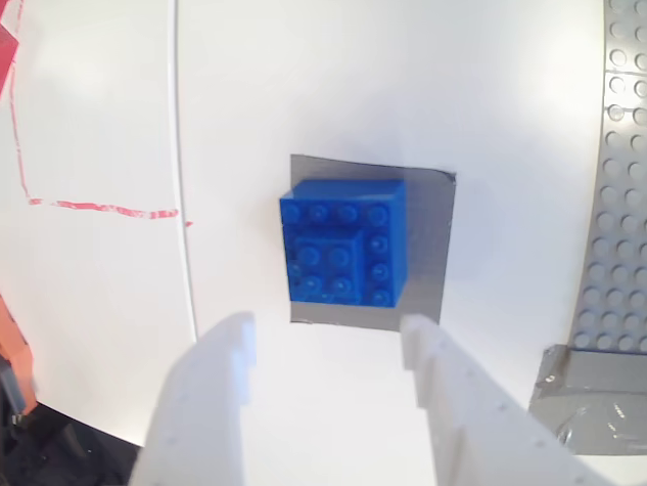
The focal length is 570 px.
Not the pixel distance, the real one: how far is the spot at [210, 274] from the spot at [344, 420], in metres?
It comes to 0.076 metres.

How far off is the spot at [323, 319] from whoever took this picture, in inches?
About 7.6 inches from the camera.

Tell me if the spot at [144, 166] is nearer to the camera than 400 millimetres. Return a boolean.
True

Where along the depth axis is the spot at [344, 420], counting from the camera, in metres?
I'd say 0.208 metres.

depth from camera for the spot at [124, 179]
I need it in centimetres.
Roughly 20.1 centimetres from the viewpoint.

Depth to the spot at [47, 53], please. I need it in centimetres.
Approximately 19.6 centimetres.

